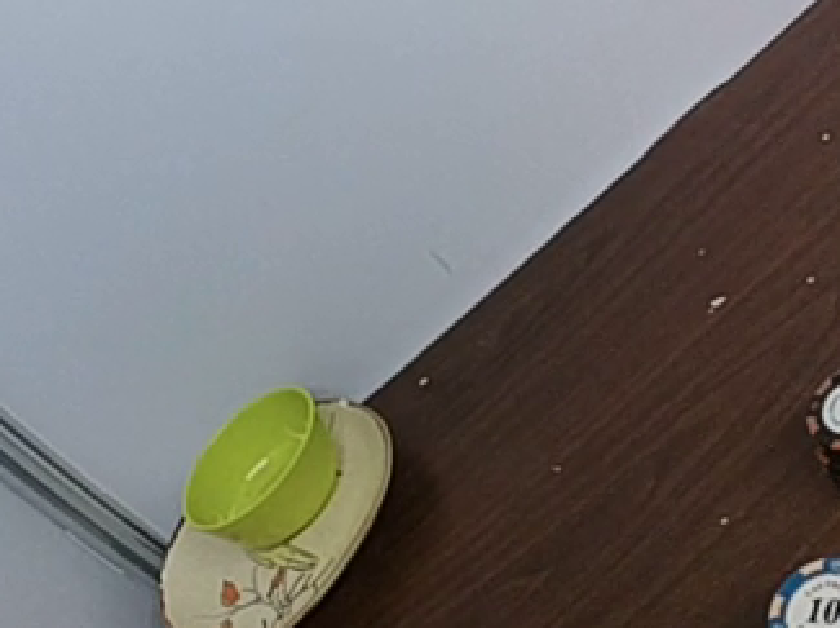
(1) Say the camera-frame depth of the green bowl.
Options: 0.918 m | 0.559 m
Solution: 0.559 m
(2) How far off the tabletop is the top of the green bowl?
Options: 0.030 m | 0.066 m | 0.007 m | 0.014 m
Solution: 0.066 m
